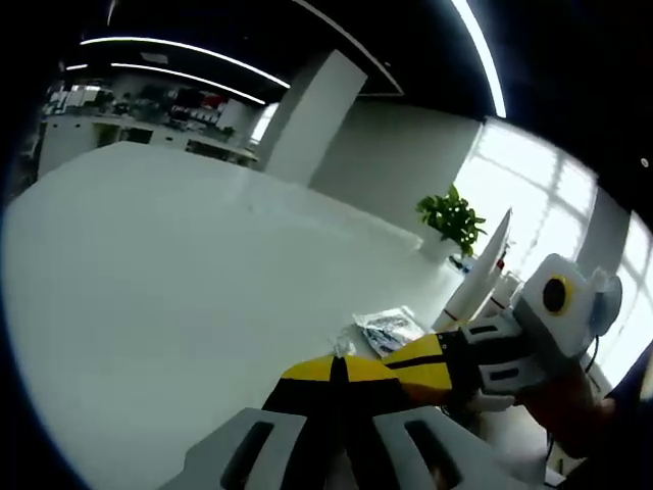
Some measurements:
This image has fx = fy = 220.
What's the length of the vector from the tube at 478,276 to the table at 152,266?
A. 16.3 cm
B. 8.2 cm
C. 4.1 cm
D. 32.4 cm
D
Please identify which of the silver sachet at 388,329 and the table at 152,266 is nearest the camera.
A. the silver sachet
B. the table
B
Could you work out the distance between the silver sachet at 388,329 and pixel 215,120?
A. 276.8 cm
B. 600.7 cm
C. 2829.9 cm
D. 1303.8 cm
B
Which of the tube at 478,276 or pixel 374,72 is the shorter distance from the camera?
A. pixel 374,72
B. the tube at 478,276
B
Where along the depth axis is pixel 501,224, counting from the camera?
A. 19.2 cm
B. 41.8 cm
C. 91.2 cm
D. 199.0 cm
A
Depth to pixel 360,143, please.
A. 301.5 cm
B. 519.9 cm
A
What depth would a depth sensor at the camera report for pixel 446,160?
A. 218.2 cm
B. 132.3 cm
A
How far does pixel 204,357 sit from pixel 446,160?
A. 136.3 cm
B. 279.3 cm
B
